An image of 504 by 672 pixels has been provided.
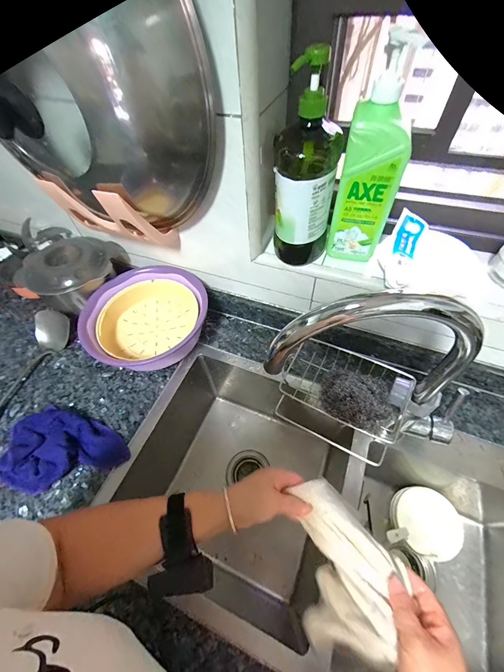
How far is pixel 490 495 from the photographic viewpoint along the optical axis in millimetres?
608

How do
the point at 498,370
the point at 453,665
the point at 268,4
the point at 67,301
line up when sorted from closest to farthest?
the point at 453,665 → the point at 268,4 → the point at 498,370 → the point at 67,301

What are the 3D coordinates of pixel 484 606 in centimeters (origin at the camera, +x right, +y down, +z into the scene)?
(44.2, 51.4, 53.2)

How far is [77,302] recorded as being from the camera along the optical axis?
24.87 inches

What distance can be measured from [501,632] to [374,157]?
0.861 metres

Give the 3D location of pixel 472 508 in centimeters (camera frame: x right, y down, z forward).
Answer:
(47.6, 37.2, 60.3)

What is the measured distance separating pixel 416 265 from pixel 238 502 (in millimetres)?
463

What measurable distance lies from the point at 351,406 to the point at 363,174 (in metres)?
0.326

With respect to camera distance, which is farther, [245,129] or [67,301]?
[67,301]

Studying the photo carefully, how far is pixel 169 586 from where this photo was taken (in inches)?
12.66

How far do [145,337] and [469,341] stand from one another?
1.980 ft

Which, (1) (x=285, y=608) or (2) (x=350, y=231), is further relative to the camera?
(1) (x=285, y=608)

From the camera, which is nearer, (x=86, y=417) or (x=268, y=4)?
(x=268, y=4)

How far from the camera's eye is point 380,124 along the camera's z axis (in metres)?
0.349

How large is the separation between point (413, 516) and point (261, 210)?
0.652 m

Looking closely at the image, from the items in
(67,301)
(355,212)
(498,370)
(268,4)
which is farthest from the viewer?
(67,301)

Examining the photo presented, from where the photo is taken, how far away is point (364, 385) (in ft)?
1.386

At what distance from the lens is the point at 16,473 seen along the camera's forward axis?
0.496 m

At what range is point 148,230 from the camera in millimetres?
533

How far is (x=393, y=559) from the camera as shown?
0.336m

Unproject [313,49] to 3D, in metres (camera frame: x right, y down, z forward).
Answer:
(0.070, -0.323, 0.315)

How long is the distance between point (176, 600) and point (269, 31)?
0.745 m

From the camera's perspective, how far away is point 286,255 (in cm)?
52.2
